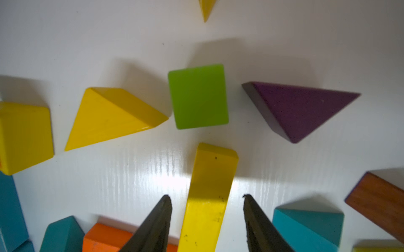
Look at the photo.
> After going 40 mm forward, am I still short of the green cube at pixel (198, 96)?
no
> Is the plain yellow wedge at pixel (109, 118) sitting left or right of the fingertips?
left
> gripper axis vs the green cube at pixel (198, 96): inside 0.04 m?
no
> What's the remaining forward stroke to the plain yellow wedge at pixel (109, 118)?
1.4 cm
